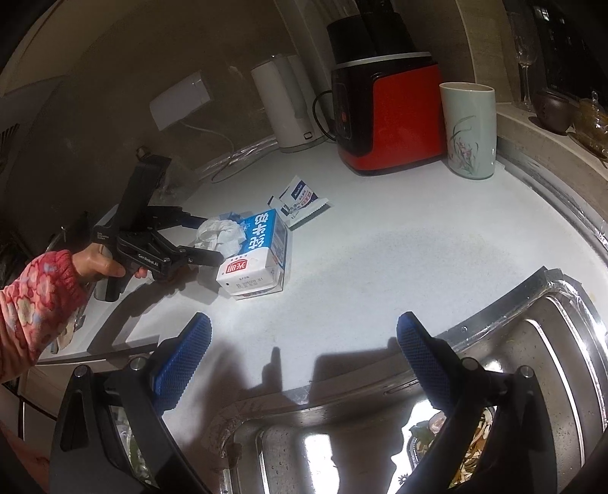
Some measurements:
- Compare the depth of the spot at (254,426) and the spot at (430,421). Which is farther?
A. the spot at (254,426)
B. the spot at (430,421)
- A. the spot at (254,426)
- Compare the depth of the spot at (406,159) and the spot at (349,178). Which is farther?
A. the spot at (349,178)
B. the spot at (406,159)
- A. the spot at (349,178)
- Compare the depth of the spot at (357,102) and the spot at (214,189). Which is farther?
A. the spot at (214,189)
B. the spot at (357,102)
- A. the spot at (214,189)
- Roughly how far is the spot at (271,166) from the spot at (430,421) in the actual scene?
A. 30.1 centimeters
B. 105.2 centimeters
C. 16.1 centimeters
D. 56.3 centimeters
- D. 56.3 centimeters
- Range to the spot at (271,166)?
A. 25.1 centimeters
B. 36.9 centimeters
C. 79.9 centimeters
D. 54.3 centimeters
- D. 54.3 centimeters
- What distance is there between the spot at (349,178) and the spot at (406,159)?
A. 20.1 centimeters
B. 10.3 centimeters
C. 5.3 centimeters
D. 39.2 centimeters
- B. 10.3 centimeters
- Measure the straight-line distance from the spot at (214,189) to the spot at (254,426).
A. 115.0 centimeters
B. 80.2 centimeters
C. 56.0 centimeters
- C. 56.0 centimeters
